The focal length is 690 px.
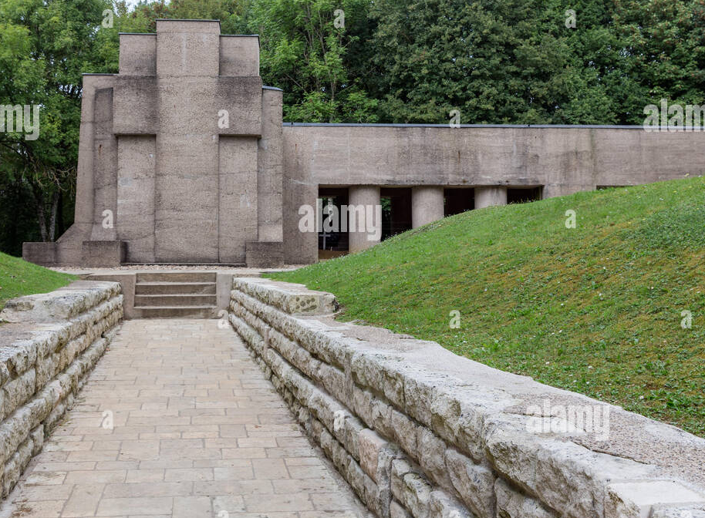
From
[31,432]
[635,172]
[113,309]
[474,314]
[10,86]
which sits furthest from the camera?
[10,86]

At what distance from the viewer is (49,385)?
20.8 ft

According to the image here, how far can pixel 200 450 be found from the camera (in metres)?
5.83

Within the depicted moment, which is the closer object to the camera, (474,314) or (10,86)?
(474,314)

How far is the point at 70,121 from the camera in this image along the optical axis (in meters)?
31.8

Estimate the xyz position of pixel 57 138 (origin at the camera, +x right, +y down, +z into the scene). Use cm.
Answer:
(-1303, -533, 3006)

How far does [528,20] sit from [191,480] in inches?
1269

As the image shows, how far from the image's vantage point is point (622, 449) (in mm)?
2510

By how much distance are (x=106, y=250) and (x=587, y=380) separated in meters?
18.4

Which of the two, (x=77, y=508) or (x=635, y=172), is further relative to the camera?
(x=635, y=172)

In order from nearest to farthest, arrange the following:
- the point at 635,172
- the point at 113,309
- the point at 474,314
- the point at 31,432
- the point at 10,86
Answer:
1. the point at 31,432
2. the point at 474,314
3. the point at 113,309
4. the point at 635,172
5. the point at 10,86

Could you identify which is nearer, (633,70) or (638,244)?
(638,244)

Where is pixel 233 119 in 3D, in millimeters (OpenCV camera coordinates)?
(-3794, -4454, 21758)

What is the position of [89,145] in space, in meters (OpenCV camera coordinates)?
(-8.82, -3.82, 22.87)

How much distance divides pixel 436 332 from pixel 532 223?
5563 millimetres

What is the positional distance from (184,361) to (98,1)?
2935 cm

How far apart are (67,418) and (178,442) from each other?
1.51 meters

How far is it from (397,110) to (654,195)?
22.5 metres

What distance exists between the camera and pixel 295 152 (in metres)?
23.3

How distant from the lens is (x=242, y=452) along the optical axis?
5824 mm

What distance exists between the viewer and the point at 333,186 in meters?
24.0

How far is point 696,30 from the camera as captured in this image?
31430 millimetres

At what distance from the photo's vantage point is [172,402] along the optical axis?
759 cm
